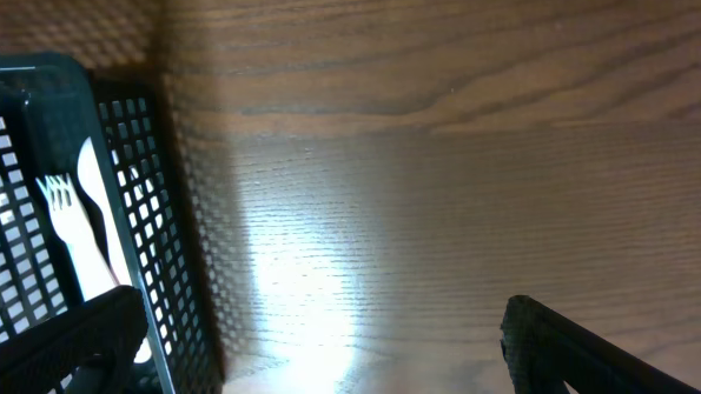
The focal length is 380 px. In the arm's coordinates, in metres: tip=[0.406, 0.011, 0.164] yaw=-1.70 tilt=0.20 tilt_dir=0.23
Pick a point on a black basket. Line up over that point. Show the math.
Black basket: pixel (30, 107)
Where the gripper would land: (339, 170)
Error right in the picture ≈ -0.218 m
Error up in the picture ≈ 0.042 m
Picture right, in the arm's axes = (cos(yaw), sin(yaw)) = (cos(-1.70), sin(-1.70)) = (-0.129, -0.992)
Picture up, in the arm's axes = (-sin(yaw), cos(yaw)) = (0.992, -0.129)
Move = error right × picture right + error up × picture up = -0.218 × (-0.129, -0.992) + 0.042 × (0.992, -0.129) = (0.070, 0.211) m
Target = tip + move = (0.406, 0.011) + (0.070, 0.211) = (0.476, 0.222) m
Length of the move = √(0.070² + 0.211²) = 0.222 m
Lined up before moving (within 0.02 m)? 0.222 ≥ 0.02, so no
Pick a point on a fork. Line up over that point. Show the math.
Fork: pixel (71, 224)
Where the gripper would land: (339, 170)
Error right in the picture ≈ -0.193 m
Error up in the picture ≈ -0.040 m
Picture right, in the arm's axes = (cos(yaw), sin(yaw)) = (cos(-1.70), sin(-1.70)) = (-0.129, -0.992)
Picture up, in the arm's axes = (-sin(yaw), cos(yaw)) = (0.992, -0.129)
Move = error right × picture right + error up × picture up = -0.193 × (-0.129, -0.992) + (-0.040) × (0.992, -0.129) = (-0.015, 0.197) m
Target = tip + move = (0.406, 0.011) + (-0.015, 0.197) = (0.391, 0.208) m
Length of the move = √((-0.015)² + 0.197²) = 0.198 m
Lined up before moving (within 0.02 m)? 0.198 ≥ 0.02, so no
